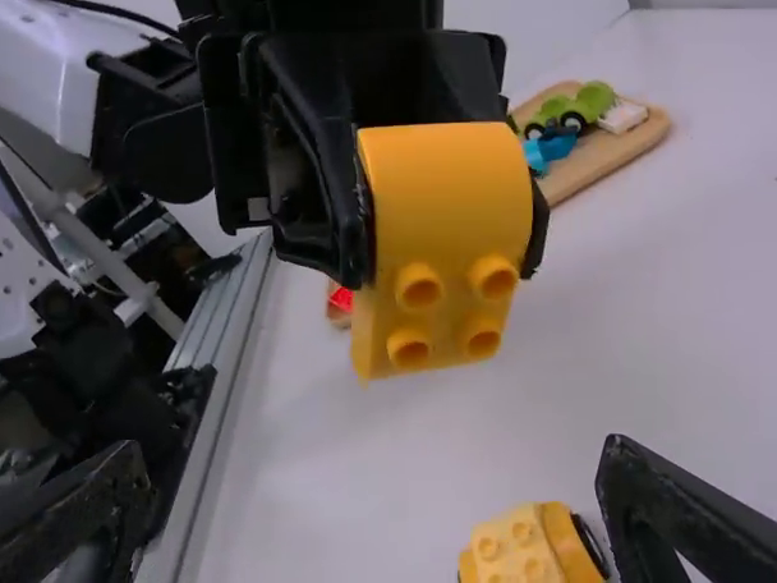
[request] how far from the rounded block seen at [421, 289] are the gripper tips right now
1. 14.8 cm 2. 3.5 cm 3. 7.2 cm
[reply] 2.
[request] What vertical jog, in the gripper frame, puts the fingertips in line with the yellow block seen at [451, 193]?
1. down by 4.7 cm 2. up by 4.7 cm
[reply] 2.
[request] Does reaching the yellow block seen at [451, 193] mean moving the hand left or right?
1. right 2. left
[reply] 1.
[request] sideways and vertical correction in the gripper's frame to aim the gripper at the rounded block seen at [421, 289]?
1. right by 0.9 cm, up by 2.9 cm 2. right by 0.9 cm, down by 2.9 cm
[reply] 1.
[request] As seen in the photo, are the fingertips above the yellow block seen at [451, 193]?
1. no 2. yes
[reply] 1.
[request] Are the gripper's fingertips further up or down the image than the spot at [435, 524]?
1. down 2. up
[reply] 2.
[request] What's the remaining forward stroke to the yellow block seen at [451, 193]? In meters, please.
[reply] 0.020 m.
